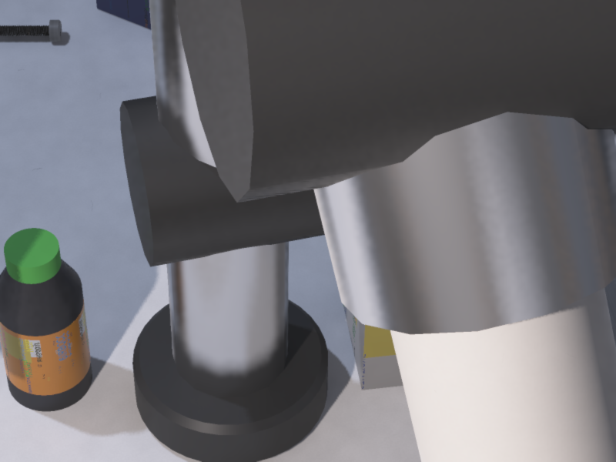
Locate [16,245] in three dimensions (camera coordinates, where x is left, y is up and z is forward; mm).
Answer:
(159, -8, 976)

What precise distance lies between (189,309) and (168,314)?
0.286ft

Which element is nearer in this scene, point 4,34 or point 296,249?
point 296,249

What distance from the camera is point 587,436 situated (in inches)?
15.14

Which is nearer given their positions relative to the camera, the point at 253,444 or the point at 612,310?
the point at 253,444

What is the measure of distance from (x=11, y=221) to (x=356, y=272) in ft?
2.61

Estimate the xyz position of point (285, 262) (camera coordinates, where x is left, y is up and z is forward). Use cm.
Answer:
(1.2, -1.7, 95.8)

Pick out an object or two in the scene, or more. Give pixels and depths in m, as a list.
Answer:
- bolt (35, 31): 1.265 m

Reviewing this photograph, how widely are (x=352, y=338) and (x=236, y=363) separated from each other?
11.1 cm

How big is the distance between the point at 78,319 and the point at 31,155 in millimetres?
218

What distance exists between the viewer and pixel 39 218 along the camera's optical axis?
3.764 ft

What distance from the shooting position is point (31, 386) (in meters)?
1.02

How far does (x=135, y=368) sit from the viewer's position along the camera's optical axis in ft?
3.34

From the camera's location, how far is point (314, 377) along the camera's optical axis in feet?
3.32

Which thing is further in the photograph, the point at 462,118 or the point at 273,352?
the point at 273,352

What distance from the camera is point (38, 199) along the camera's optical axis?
1160 millimetres

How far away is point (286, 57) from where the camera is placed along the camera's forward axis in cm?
32.5

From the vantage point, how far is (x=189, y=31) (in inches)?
15.27
